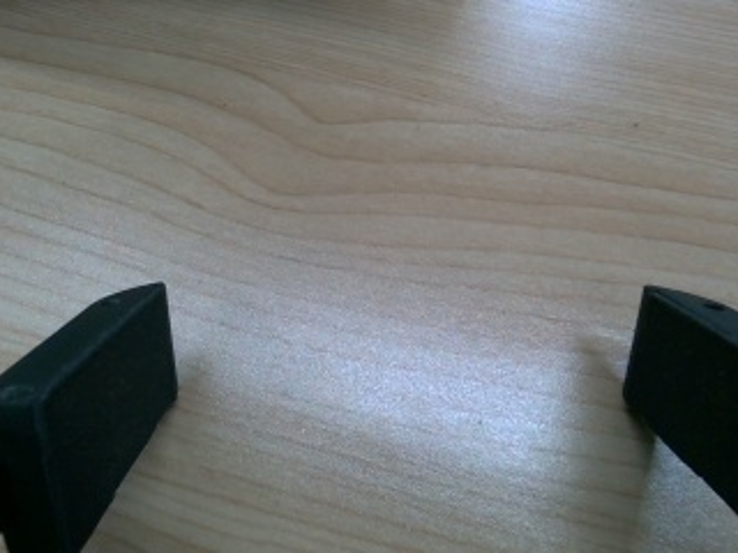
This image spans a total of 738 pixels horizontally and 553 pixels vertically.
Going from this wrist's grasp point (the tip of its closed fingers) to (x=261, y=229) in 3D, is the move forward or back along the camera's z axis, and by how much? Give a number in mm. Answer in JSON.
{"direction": "forward", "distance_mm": 28}

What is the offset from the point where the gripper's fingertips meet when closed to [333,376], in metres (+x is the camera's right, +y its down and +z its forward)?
(-0.014, 0.018, 0.010)

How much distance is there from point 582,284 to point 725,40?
11.8 cm

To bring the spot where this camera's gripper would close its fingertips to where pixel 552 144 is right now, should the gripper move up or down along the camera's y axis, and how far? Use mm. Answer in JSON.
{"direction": "up", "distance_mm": 47}

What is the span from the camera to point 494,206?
0.14 metres

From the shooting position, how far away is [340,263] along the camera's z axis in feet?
0.44

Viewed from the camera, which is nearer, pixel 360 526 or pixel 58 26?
pixel 360 526

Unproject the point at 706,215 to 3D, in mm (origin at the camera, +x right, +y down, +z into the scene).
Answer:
(95, -17, 143)

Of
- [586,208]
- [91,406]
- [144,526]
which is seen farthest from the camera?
[586,208]

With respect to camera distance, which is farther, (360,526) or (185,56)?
(185,56)

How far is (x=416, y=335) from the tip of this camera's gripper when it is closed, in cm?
1.8

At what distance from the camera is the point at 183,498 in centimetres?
11.0

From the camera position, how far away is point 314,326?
12.8 cm

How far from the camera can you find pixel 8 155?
15.0 cm

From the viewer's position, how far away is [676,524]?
10.9cm

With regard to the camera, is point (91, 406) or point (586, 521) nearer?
point (91, 406)

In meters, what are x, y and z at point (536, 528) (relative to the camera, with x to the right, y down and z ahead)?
(0.035, 0.053, 0.106)

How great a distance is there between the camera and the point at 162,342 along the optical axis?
0.278ft

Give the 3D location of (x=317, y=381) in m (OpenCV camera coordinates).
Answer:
(-0.013, 0.026, 0.122)

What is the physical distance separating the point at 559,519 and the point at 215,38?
17.9 cm

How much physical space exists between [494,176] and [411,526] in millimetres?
96

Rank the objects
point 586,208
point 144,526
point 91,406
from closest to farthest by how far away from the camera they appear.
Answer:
point 91,406, point 144,526, point 586,208

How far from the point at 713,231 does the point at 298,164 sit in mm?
119

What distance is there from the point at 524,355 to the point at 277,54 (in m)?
0.13

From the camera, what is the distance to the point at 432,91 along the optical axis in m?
0.17

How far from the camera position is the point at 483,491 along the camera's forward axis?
0.11m

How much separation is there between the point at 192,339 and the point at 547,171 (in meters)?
0.11
